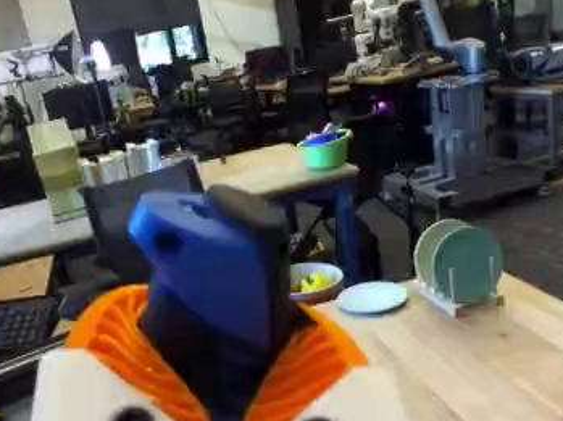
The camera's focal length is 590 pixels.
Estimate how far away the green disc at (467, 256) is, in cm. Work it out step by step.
Actual size ~ 11.2 cm
Opposite edges: (467, 228), (467, 302)
Size in the image = 302 - 228 = 74 px
Distance from the camera = focal length * actual size / size in the image = 590 * 11.2 / 74 = 89.3 cm
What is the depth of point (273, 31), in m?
5.92
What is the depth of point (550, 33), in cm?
489.6
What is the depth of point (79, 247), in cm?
220.2
